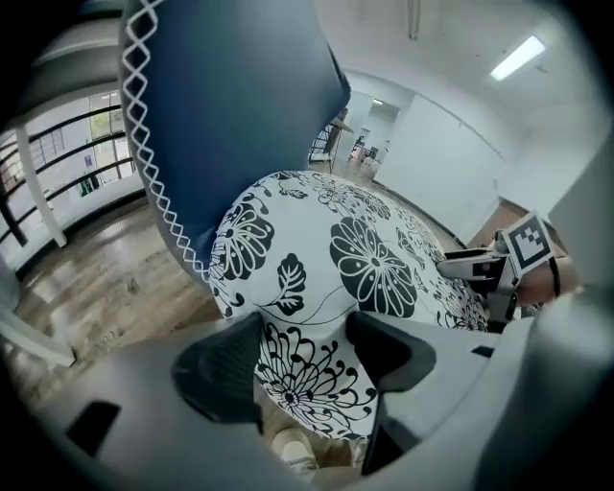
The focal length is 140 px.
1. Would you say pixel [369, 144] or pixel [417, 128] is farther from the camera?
pixel [369, 144]
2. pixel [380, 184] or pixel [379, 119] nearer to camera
pixel [380, 184]
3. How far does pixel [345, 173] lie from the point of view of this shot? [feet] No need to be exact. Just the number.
9
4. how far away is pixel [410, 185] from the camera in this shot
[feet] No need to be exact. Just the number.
9
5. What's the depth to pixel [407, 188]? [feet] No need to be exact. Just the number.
9
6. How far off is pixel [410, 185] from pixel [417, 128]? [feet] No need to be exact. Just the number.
4
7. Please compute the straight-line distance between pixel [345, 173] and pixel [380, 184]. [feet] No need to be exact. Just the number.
3
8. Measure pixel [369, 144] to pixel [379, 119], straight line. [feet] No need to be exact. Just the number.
4
